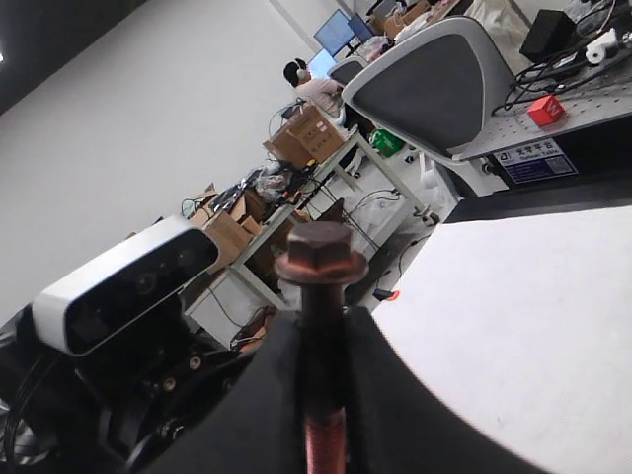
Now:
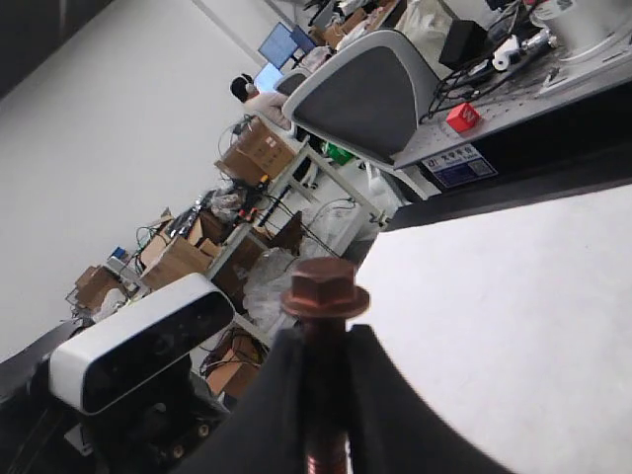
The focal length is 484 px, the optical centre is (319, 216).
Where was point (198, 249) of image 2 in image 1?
[240, 225]
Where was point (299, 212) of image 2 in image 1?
[342, 199]
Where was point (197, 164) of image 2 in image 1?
[244, 143]
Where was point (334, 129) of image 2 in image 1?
[392, 118]
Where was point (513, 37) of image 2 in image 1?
[612, 29]
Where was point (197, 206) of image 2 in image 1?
[243, 184]
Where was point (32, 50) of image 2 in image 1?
[97, 17]
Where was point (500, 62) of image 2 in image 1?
[594, 55]
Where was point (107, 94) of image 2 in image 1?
[164, 66]
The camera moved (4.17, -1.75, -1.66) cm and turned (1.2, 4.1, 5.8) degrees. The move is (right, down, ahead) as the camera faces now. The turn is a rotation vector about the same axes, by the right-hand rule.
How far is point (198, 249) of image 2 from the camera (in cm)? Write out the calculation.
In image 1: (240, 225)
Lens distortion: small
Corrected for the turn = (240, 225) rotated by (-1.2, -4.1, -5.8) degrees = (206, 245)
Disparity in x = 206 - 198 = 8 px, too small to triangulate
Depth by eye ≈ 252.3 cm
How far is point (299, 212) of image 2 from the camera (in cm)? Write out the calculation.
In image 1: (342, 199)
Lens distortion: small
Corrected for the turn = (342, 199) rotated by (-1.2, -4.1, -5.8) degrees = (306, 209)
Disparity in x = 306 - 299 = 7 px, too small to triangulate
Depth by eye ≈ 325.9 cm
